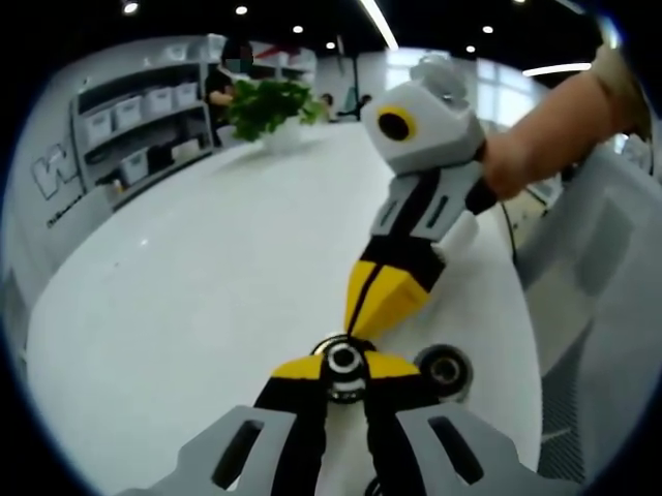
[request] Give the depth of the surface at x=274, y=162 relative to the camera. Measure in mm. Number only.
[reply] 590
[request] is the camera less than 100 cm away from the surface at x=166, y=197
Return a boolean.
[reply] True
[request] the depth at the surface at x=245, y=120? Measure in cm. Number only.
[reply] 58.3
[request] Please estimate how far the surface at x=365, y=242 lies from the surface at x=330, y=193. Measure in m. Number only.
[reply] 0.152
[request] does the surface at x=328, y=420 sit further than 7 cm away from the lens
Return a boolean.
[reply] True
